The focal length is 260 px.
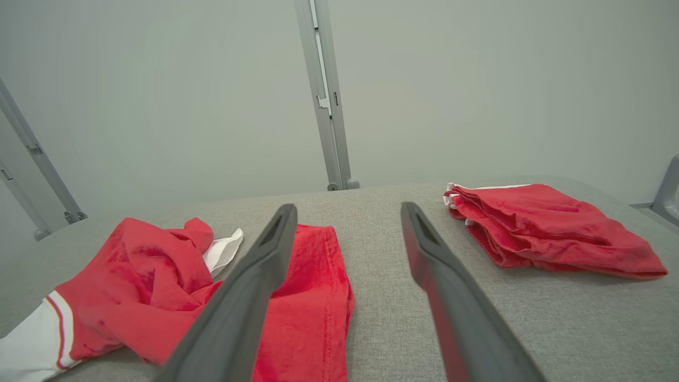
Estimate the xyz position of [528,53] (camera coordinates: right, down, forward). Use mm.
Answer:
(476, -340, 630)

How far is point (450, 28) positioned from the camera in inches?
24.62

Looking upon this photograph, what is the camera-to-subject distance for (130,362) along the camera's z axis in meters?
0.23

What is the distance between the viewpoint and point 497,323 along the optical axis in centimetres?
6.1

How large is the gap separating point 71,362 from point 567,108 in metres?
1.04

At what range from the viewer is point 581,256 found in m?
0.22

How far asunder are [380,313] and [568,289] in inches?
6.81

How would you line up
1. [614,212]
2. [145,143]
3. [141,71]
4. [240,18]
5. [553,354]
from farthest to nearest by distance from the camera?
[145,143]
[141,71]
[240,18]
[614,212]
[553,354]

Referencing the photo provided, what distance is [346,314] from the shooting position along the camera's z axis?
8.17 inches

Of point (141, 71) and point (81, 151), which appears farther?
point (81, 151)

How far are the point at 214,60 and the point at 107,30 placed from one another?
31.1 centimetres

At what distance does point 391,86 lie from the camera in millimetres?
697

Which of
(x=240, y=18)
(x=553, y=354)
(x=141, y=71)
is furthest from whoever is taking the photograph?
(x=141, y=71)

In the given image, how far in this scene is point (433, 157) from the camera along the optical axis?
0.77 m

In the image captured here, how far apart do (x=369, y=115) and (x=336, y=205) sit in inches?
15.72

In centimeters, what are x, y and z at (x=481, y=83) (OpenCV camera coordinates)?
(37.5, -27.9, 67.1)

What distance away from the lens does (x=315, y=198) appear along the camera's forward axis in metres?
0.47

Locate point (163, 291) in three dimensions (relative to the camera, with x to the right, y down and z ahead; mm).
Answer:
(-163, 95, 239)

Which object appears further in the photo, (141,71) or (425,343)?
(141,71)

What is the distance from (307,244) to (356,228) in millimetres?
89

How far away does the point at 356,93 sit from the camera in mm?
714

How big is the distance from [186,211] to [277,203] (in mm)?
180

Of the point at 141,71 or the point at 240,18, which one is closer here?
the point at 240,18
